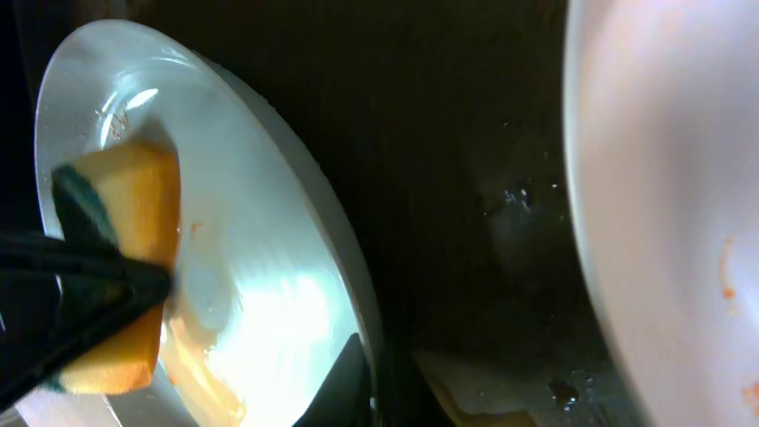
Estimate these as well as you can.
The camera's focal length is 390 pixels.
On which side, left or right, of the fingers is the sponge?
The sponge? left.
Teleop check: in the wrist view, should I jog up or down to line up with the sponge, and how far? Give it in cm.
2.3 cm up in the tool frame.
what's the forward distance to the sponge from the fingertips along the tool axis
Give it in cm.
Still 5.8 cm.
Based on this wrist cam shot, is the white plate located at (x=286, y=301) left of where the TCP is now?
yes
